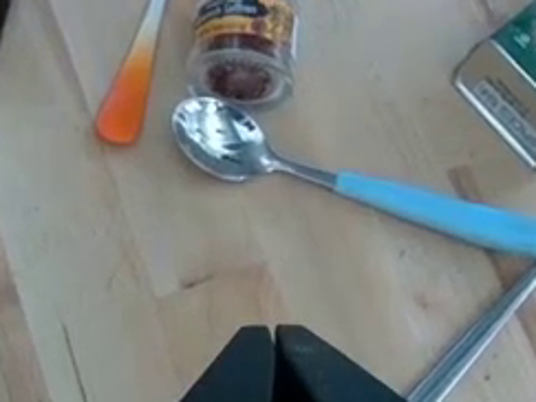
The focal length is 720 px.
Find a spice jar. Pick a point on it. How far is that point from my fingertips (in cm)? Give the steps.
Where the fingertips would meet: at (291, 369), depth: about 10.9 cm
Spice jar: at (239, 23), depth: about 25.7 cm
Ahead = object depth - fingertip depth = 25.7 - 10.9 = 14.8 cm
Right of the fingertips: about -0.4 cm
Down from the fingertips: about -9.8 cm
Straight-line distance = sqrt(ahead^2 + right^2 + down^2) = sqrt(14.8^2 + (-0.4)^2 + (-9.8)^2) = 17.8 cm
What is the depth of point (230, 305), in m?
0.264
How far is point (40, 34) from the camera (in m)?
0.288
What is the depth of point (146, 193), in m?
0.273
